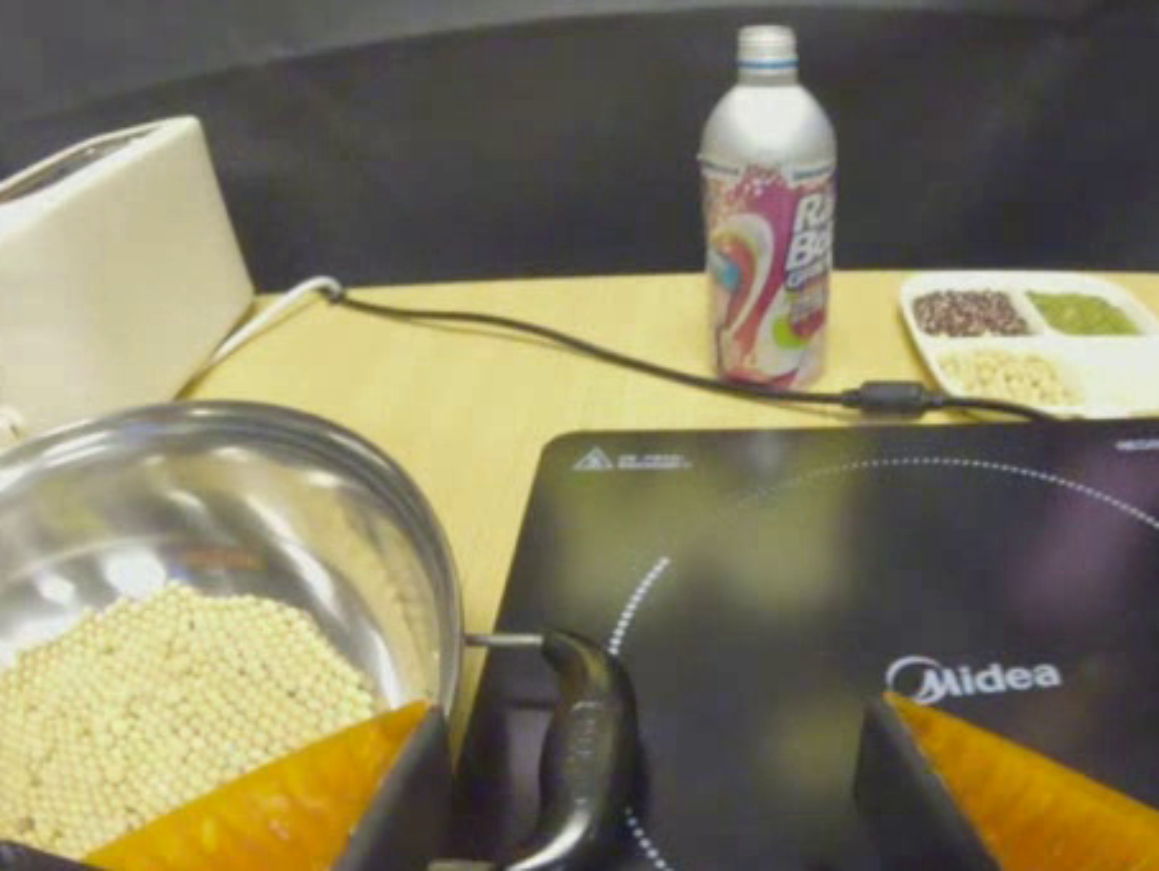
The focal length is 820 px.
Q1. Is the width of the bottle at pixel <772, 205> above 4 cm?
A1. yes

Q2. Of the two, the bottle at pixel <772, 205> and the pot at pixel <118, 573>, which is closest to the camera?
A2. the pot

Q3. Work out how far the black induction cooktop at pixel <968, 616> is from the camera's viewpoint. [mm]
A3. 217 mm

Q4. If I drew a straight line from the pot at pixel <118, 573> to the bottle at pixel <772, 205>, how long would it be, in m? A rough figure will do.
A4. 0.33 m

